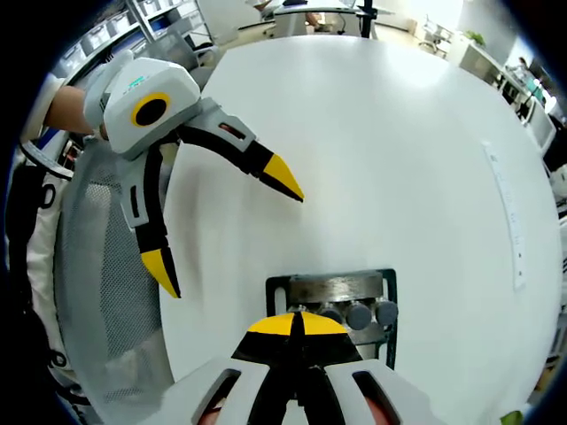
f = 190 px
**How much is the distance from point <247, 210> to point <143, 308> in centimeters?**
22.2

**How far back from the lens is point <247, 210> in centimeters?**
21.7

**Distance from point <179, 320> to point <405, 200> in centimeters?**
32.4

**what depth is point <179, 320> at
In centimeters, please.**
19.0

